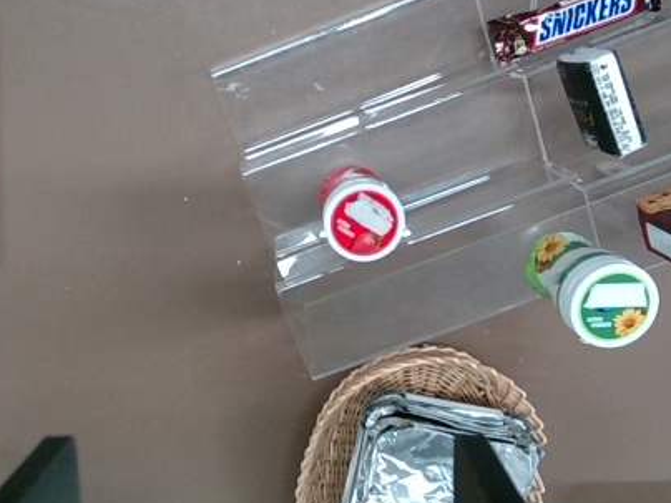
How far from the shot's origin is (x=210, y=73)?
1.814ft

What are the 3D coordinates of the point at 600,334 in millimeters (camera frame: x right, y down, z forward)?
(145, 45, 372)

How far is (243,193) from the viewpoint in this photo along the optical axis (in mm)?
587

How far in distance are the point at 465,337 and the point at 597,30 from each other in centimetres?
29.4

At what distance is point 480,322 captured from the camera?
2.074ft

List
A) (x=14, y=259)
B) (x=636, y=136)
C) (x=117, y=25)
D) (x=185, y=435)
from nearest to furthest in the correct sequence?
(x=636, y=136)
(x=117, y=25)
(x=14, y=259)
(x=185, y=435)

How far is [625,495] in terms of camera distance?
0.70 m

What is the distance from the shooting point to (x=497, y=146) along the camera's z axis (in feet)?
1.92

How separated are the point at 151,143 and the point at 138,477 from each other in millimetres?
334

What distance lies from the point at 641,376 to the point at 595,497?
139 millimetres

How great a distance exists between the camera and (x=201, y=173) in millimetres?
580

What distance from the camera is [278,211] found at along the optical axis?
1.931 feet

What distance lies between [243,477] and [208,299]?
19.2 centimetres

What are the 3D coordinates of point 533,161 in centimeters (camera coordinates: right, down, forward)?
(17.6, -8.0, 58.8)

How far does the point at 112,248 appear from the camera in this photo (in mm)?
595

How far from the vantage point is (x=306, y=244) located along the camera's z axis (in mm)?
588

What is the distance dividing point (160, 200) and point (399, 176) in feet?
0.70

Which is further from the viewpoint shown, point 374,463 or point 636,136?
point 374,463

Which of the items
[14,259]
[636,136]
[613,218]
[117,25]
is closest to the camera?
[636,136]

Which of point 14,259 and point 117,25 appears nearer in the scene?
point 117,25

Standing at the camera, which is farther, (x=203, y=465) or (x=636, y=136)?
(x=203, y=465)

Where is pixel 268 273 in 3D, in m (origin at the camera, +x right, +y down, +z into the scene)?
(-0.062, 0.020, 0.610)

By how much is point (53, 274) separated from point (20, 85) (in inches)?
6.75
